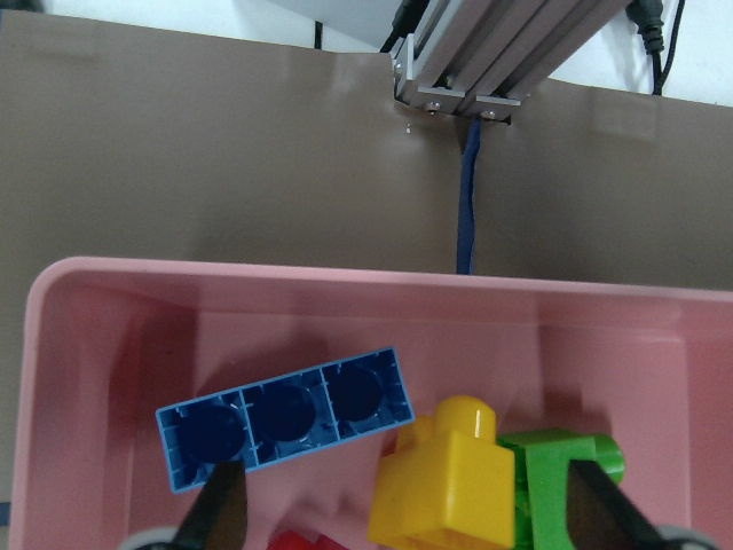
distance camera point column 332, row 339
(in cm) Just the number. 27.3
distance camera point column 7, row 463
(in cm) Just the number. 24.1
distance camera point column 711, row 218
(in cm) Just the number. 32.8
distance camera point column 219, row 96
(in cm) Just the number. 27.8
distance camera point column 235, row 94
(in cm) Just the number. 28.0
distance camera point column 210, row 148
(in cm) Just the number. 27.4
